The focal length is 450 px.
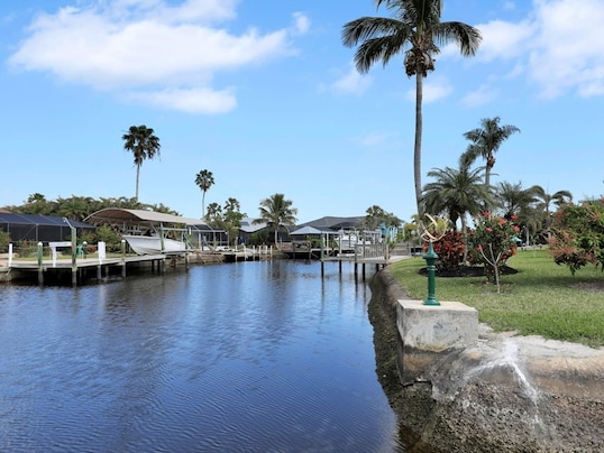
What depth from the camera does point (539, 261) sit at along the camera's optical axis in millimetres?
20798

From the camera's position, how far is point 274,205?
61.2m

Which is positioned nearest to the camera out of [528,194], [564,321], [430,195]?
[564,321]

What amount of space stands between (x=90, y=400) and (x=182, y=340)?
4138 mm

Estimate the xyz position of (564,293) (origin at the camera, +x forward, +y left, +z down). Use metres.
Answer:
(9.70, -5.60, 1.43)

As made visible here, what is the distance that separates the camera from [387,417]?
614 centimetres

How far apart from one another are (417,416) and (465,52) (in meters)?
20.1

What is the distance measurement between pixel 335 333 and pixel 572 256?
19.1ft

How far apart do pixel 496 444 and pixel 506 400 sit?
1.57 feet

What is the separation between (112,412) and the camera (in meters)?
6.32

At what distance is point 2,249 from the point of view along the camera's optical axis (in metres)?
30.3

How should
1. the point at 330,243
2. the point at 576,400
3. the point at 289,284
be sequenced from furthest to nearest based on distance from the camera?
the point at 330,243 > the point at 289,284 > the point at 576,400

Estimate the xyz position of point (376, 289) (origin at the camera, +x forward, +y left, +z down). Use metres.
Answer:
(21.00, -3.47, 2.97)

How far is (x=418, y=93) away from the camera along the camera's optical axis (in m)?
20.2

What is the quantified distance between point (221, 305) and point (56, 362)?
8345 mm

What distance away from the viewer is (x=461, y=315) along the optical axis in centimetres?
615

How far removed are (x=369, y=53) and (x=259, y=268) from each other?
854 inches

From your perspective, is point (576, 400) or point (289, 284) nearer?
point (576, 400)

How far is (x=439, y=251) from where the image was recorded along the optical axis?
17082 mm

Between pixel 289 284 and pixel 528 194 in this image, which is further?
pixel 528 194

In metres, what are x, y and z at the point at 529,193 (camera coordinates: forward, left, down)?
(40.59, -20.26, -2.93)

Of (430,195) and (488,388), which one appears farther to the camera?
(430,195)

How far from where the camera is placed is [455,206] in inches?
745
